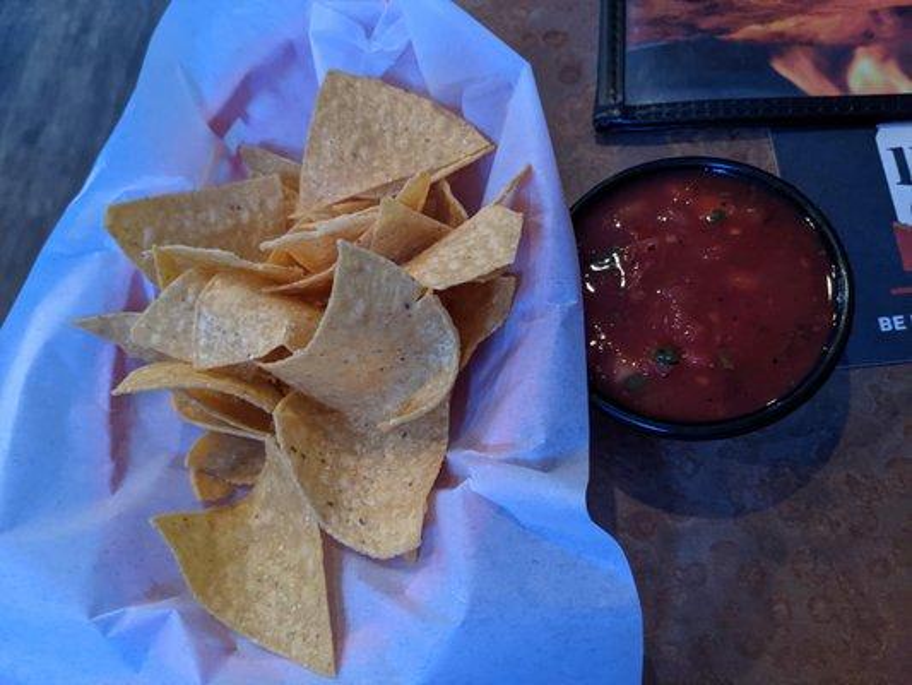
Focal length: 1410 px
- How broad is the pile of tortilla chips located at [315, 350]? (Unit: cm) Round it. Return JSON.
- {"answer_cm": 15}
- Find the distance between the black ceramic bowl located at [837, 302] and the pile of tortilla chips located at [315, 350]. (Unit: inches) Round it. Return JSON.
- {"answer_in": 8}
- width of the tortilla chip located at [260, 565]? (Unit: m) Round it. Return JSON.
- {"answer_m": 0.07}
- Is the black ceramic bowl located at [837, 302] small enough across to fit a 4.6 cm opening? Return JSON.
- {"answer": false}
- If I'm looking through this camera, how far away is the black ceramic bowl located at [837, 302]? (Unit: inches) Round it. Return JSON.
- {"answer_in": 22}
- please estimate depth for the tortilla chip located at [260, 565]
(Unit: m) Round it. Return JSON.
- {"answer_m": 0.55}
